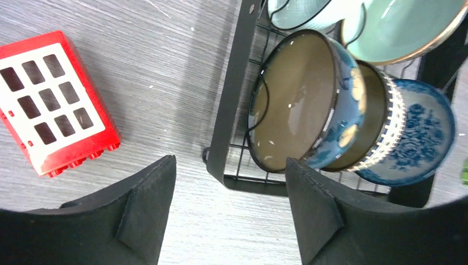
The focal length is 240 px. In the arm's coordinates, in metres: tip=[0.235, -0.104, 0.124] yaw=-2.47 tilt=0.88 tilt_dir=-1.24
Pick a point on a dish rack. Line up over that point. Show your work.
Dish rack: pixel (224, 141)
Spot straight below the gripper: (191, 144)
Error right in the image: about 0.018 m
Error up in the image: about 0.008 m
Image right, in the arm's axes = (cos(yaw), sin(yaw)) = (cos(-2.47), sin(-2.47)) = (-0.783, -0.622)
Image up, in the arm's axes = (-sin(yaw), cos(yaw)) = (0.622, -0.783)
Move = error right * image right + error up * image up = 0.018 * (-0.783, -0.622) + 0.008 * (0.622, -0.783) = (-0.009, -0.017) m
New position = tip + move = (0.235, -0.104) + (-0.009, -0.017) = (0.226, -0.121) m
Length of the move = sqrt((-0.009)^2 + (-0.017)^2) = 0.019 m
Lined up already (within 0.02 m)? 0.019 < 0.02, so yes
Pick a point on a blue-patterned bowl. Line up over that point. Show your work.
Blue-patterned bowl: pixel (410, 165)
Spot straight below the gripper: (191, 144)
Error right in the image: about 0.216 m
Error up in the image: about -0.022 m
Image right, in the arm's axes = (cos(yaw), sin(yaw)) = (cos(-2.47), sin(-2.47)) = (-0.783, -0.622)
Image up, in the arm's axes = (-sin(yaw), cos(yaw)) = (0.622, -0.783)
Move = error right * image right + error up * image up = 0.216 * (-0.783, -0.622) + (-0.022) * (0.622, -0.783) = (-0.183, -0.117) m
New position = tip + move = (0.235, -0.104) + (-0.183, -0.117) = (0.052, -0.221) m
Length of the move = sqrt((-0.183)^2 + (-0.117)^2) = 0.217 m
Lined up already (within 0.02 m)? 0.217 >= 0.02, so no
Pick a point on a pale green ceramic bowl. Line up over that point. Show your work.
Pale green ceramic bowl: pixel (408, 25)
Spot straight below the gripper: (191, 144)
Error right in the image: about 0.211 m
Error up in the image: about 0.125 m
Image right, in the arm's axes = (cos(yaw), sin(yaw)) = (cos(-2.47), sin(-2.47)) = (-0.783, -0.622)
Image up, in the arm's axes = (-sin(yaw), cos(yaw)) = (0.622, -0.783)
Move = error right * image right + error up * image up = 0.211 * (-0.783, -0.622) + 0.125 * (0.622, -0.783) = (-0.087, -0.229) m
New position = tip + move = (0.235, -0.104) + (-0.087, -0.229) = (0.148, -0.333) m
Length of the move = sqrt((-0.087)^2 + (-0.229)^2) = 0.245 m
Lined up already (within 0.02 m)? 0.245 >= 0.02, so no
